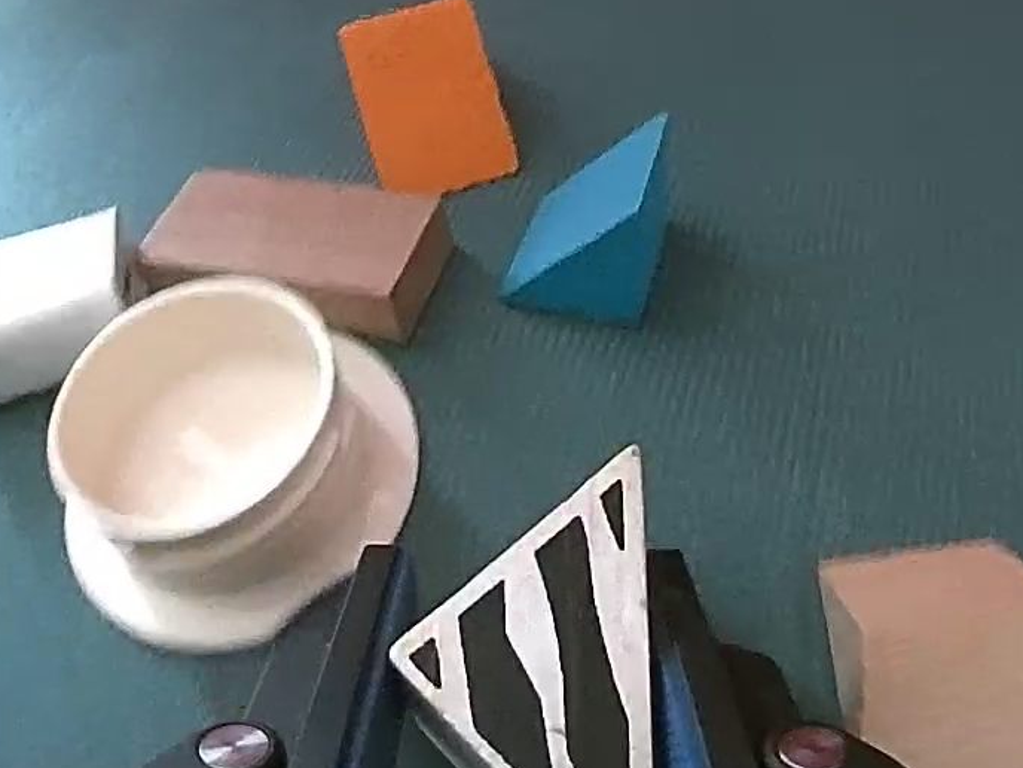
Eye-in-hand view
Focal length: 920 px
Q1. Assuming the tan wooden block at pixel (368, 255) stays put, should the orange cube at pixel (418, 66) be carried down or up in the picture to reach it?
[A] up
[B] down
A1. [B]

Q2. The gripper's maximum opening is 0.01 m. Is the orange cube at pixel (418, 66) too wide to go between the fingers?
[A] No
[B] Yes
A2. [B]

